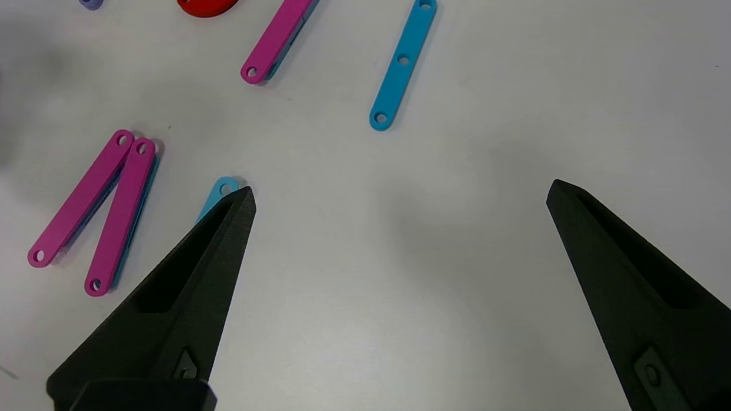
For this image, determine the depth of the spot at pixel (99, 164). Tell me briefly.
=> Looking through the camera, the spot at pixel (99, 164) is about 31 cm away.
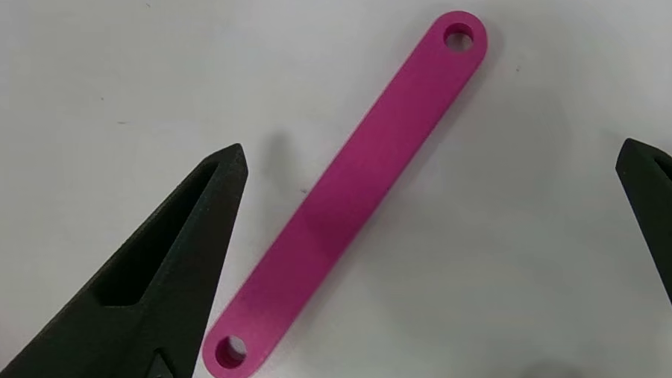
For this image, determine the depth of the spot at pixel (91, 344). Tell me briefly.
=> Looking through the camera, the spot at pixel (91, 344) is about 8 cm away.
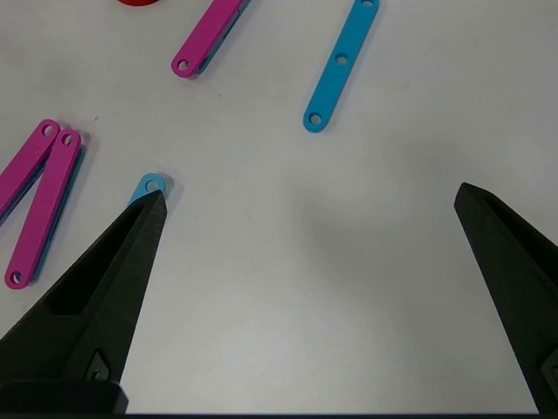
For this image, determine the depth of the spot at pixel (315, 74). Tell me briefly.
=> Looking through the camera, the spot at pixel (315, 74) is about 29 cm away.
